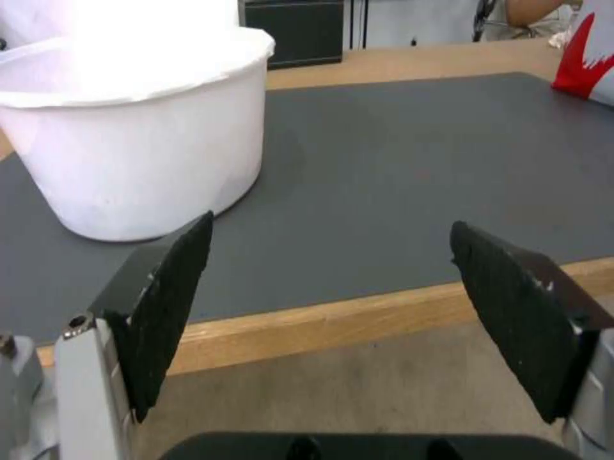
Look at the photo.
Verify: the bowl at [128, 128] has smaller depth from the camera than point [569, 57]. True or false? true
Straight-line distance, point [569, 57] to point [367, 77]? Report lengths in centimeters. 30.3 centimeters
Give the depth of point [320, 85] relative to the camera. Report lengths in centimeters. 51.3 centimeters
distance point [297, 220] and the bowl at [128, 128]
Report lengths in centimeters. 13.0 centimeters
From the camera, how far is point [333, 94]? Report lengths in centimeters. 48.2 centimeters
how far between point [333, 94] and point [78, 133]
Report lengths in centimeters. 36.9 centimeters
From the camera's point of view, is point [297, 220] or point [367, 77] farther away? point [367, 77]
